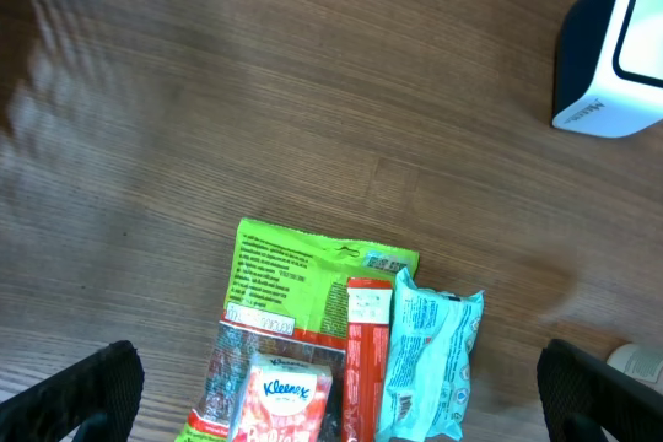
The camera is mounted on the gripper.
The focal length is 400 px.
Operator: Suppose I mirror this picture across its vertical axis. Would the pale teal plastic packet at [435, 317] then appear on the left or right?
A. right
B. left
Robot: B. left
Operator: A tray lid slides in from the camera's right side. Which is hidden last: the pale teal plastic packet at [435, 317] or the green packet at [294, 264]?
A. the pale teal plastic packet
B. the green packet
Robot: B. the green packet
